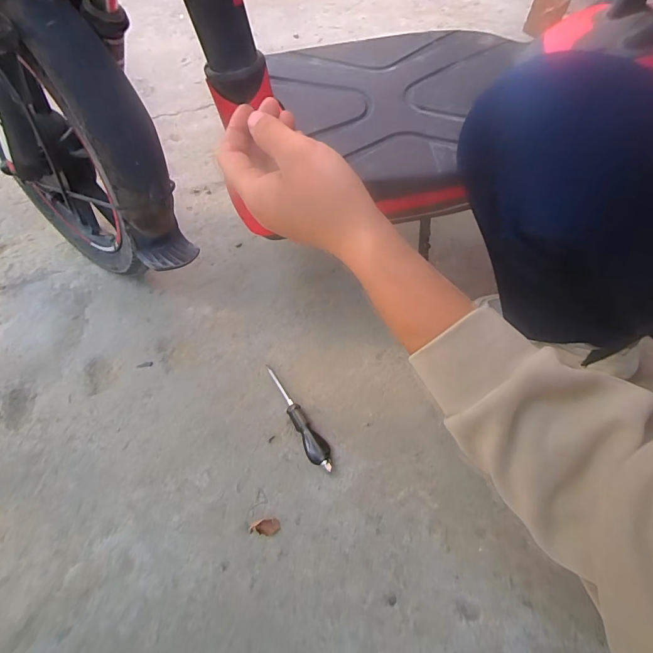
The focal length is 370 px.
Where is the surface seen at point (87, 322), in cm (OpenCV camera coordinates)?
(-40.5, -0.7, 62.2)

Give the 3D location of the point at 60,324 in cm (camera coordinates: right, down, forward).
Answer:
(-44.9, -0.4, 61.9)

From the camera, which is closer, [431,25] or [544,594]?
[544,594]

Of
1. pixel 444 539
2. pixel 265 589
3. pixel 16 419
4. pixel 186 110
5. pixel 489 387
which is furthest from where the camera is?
pixel 186 110

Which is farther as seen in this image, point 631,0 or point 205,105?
point 205,105

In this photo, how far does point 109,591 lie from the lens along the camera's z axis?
402 millimetres

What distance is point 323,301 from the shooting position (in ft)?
2.227

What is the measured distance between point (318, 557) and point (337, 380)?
0.794 ft

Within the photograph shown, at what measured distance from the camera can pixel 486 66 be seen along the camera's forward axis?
56.0 centimetres

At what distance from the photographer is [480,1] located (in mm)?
1545

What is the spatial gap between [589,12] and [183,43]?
1217 mm

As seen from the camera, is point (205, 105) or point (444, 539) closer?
point (444, 539)

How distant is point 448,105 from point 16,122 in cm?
56.7

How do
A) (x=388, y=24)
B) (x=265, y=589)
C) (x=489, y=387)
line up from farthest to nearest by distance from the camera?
1. (x=388, y=24)
2. (x=265, y=589)
3. (x=489, y=387)

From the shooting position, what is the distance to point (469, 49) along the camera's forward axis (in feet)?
1.899

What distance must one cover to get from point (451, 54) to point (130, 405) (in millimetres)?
729

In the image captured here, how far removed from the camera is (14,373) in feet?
1.856

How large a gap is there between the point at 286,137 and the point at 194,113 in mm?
960

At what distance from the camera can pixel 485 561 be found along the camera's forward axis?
1.451 ft

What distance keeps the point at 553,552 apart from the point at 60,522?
0.518 m

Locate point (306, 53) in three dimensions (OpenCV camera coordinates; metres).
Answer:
(-0.031, -0.425, 0.570)

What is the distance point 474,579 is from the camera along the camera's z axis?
436 millimetres

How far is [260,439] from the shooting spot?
0.522 m
